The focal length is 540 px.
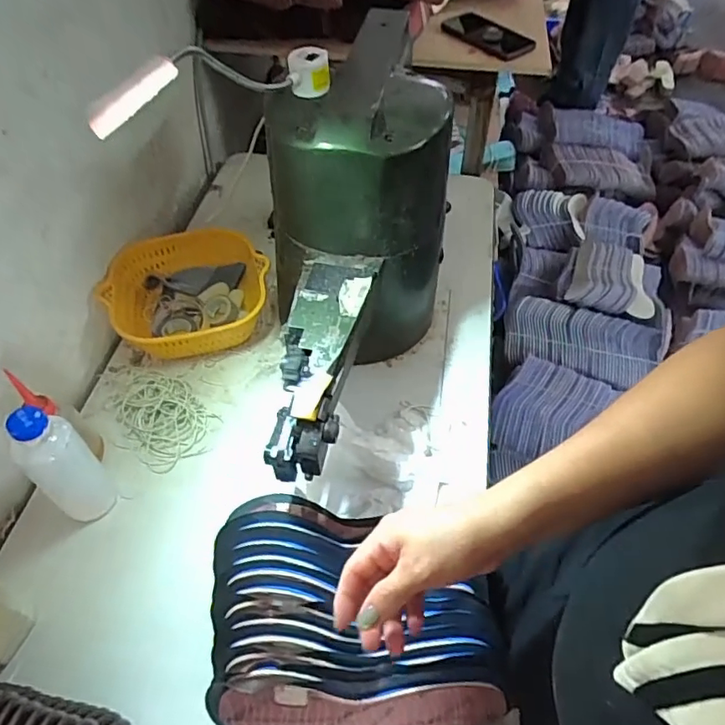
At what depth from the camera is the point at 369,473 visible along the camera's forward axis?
63.3 cm

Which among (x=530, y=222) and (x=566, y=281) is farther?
(x=530, y=222)

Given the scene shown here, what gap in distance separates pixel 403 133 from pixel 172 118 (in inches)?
20.00

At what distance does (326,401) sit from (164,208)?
0.576 metres

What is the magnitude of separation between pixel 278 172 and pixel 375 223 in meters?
0.115

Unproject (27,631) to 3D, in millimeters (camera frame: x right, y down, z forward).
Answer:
(-325, 261, 522)

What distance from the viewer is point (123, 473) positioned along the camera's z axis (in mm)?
643

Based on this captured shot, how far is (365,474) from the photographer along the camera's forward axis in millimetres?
634

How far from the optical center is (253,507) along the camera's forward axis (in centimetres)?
58.4

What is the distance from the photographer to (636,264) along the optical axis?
5.053 ft

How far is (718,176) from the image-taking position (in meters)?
1.711

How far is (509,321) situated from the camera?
150.1cm

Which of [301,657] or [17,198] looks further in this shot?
[17,198]

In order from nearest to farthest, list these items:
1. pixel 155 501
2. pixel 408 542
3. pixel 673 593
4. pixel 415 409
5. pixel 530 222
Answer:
pixel 673 593
pixel 408 542
pixel 155 501
pixel 415 409
pixel 530 222

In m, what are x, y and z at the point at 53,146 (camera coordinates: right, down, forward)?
(-0.344, -0.240, 0.600)

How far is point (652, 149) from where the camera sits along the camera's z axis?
2.066 meters

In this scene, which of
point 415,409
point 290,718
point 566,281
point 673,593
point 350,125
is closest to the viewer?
point 673,593

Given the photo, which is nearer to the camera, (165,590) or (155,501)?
(165,590)

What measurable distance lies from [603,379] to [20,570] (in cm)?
121.6

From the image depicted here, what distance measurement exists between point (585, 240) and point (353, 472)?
4.100 feet

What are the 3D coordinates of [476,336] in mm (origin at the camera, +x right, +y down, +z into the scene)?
(167, -37, 789)

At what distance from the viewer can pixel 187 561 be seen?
59.3 centimetres

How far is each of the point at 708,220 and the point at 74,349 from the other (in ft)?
5.780
